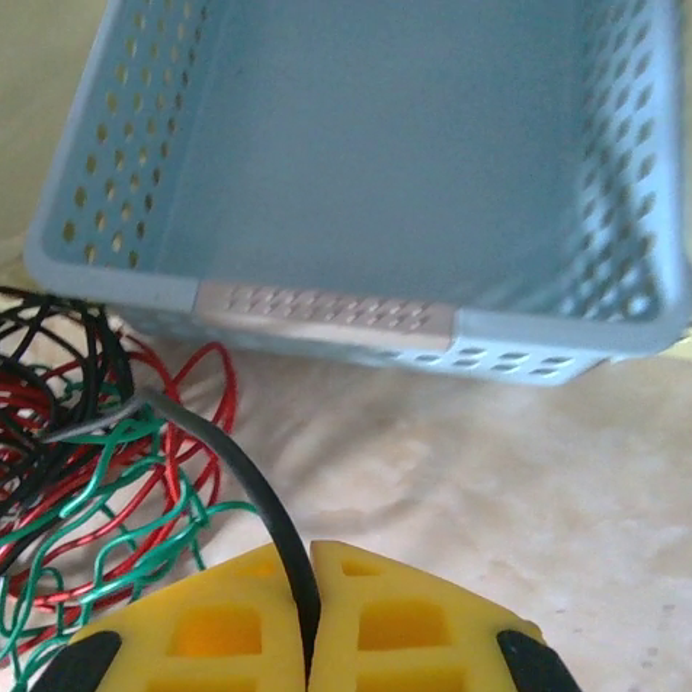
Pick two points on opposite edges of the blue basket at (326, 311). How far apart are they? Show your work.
True span ≈ 20.7 cm
Edge pixels: (44, 191), (681, 191)
Span in the image = 681 − 44 = 637 px
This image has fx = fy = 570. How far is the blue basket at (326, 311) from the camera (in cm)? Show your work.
Distance from the camera = focal length × true span / span in the image = 570 × 20.7 / 637 = 18.5 cm
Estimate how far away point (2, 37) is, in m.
0.35
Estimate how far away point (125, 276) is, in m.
0.18
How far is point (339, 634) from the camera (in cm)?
6.3
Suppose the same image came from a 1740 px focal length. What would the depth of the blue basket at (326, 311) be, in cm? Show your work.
Distance from the camera = focal length × true span / span in the image = 1740 × 20.7 / 637 = 56.5 cm
